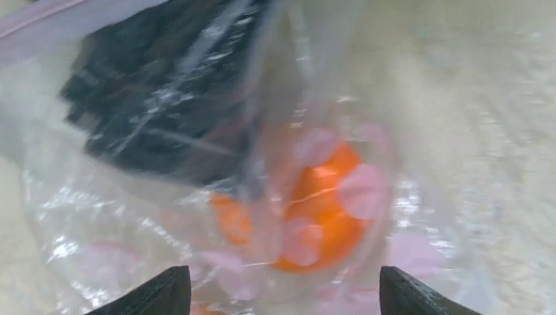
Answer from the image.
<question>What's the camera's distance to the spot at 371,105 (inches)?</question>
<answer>11.2in</answer>
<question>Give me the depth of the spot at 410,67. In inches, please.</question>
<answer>11.3in</answer>
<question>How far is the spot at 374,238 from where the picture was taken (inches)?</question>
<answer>10.8in</answer>
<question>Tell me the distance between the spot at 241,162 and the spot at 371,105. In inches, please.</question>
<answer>4.5in</answer>
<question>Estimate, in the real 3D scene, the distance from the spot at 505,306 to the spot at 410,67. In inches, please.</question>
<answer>6.0in</answer>
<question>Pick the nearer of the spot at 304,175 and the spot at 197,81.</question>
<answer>the spot at 197,81</answer>
